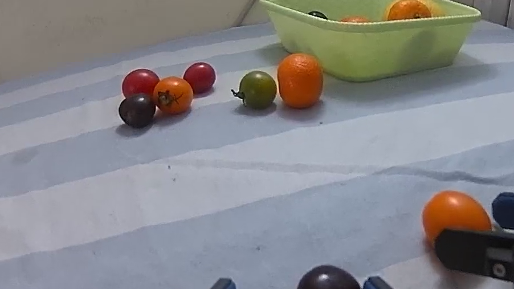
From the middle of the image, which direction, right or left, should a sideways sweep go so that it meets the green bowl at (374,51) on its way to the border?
Right
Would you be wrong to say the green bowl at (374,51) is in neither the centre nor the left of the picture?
No
